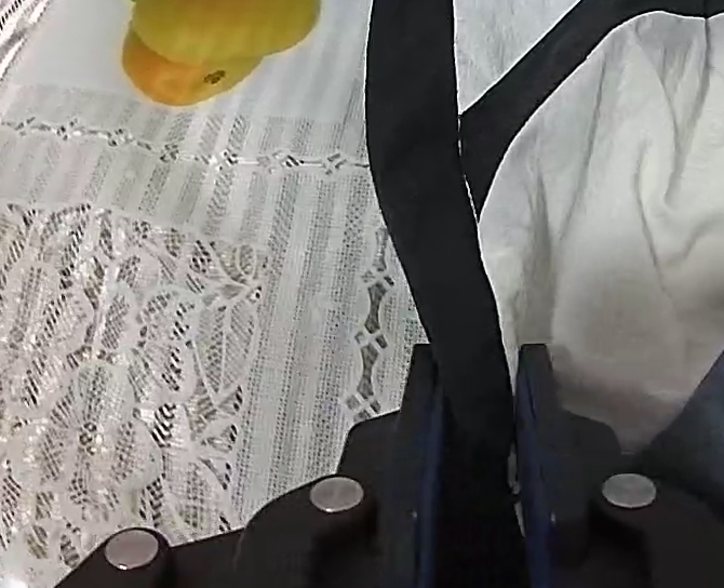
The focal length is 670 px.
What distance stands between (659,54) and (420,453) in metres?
0.117

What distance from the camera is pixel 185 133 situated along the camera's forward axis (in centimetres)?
15.1

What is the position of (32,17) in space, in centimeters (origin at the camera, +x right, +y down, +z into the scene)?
(-10.4, -7.8, 17.2)

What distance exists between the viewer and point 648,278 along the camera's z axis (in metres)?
0.126

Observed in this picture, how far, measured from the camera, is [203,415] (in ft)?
0.411

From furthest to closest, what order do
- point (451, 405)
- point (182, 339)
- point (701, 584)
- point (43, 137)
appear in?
point (43, 137), point (182, 339), point (451, 405), point (701, 584)

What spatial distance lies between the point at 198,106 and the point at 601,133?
96mm

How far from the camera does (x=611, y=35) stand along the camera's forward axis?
146 millimetres

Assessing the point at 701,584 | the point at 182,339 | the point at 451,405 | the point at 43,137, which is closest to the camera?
the point at 701,584

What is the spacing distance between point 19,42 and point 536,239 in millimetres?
155

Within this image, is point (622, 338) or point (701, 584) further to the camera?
point (622, 338)

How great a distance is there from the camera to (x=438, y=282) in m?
0.125

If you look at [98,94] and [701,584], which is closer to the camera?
[701,584]

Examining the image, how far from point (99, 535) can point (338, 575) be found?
0.066 meters

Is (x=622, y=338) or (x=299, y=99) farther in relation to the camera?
(x=299, y=99)

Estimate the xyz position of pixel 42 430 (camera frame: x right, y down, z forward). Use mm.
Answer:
(-66, 29, 124)

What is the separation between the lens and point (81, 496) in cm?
11.9

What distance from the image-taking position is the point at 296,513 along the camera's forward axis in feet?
0.259

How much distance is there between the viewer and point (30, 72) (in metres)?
0.162

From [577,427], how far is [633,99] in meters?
0.086

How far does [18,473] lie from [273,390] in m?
0.058

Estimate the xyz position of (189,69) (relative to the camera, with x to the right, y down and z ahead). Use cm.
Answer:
(-4.6, -5.5, 16.0)

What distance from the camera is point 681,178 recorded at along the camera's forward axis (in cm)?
13.4
